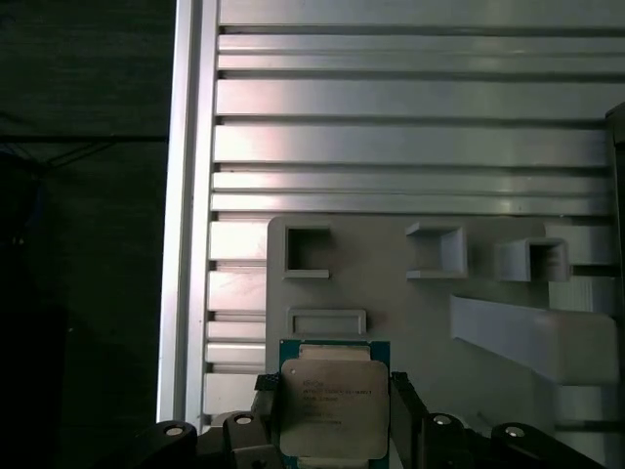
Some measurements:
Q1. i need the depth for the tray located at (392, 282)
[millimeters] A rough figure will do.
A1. 299mm

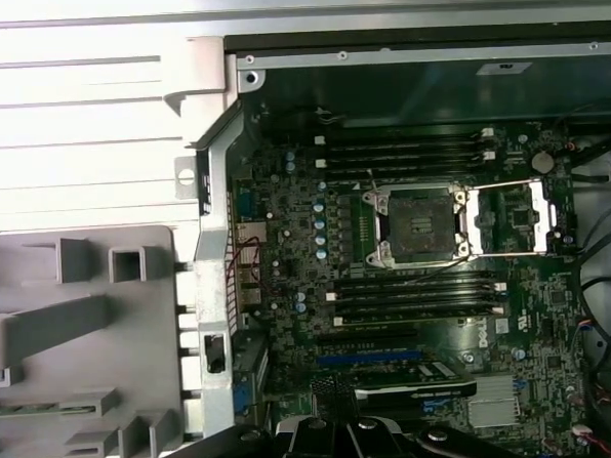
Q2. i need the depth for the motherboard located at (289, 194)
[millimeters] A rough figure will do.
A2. 364mm

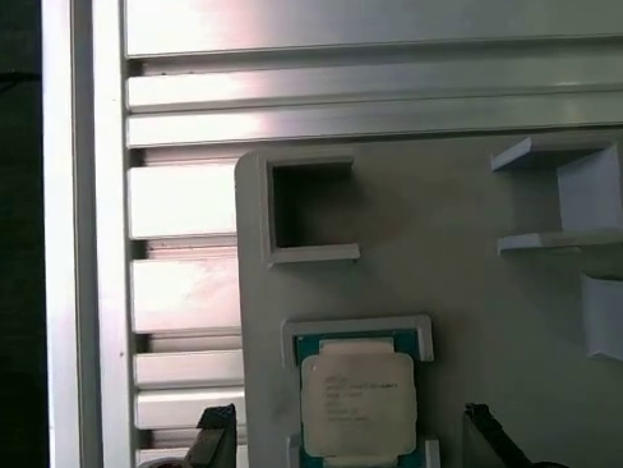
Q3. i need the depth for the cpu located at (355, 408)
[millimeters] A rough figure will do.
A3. 192mm

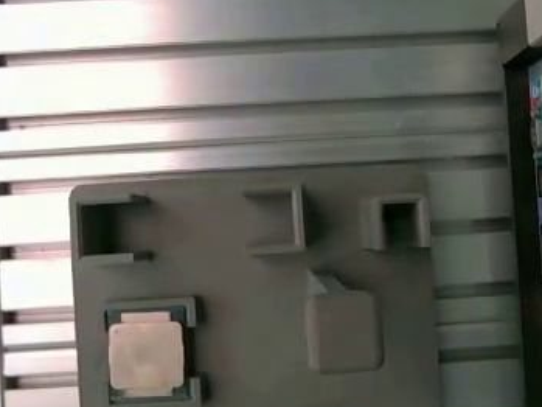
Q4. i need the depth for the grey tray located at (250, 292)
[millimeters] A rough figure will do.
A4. 375mm

